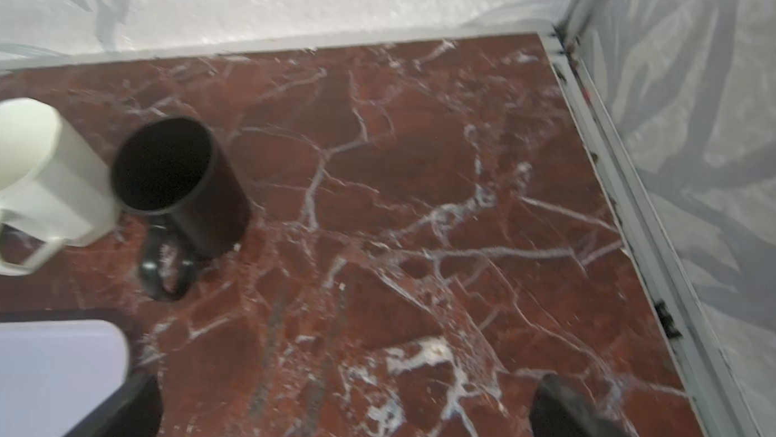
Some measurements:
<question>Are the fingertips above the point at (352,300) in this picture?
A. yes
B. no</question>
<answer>B</answer>
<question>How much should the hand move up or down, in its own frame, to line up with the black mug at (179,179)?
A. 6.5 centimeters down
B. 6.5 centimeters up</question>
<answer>A</answer>
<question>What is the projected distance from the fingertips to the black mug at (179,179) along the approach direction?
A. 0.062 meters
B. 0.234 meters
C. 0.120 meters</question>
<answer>B</answer>
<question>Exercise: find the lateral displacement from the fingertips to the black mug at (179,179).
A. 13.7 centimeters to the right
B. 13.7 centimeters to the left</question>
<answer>B</answer>
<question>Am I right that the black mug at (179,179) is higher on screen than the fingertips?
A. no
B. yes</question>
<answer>B</answer>
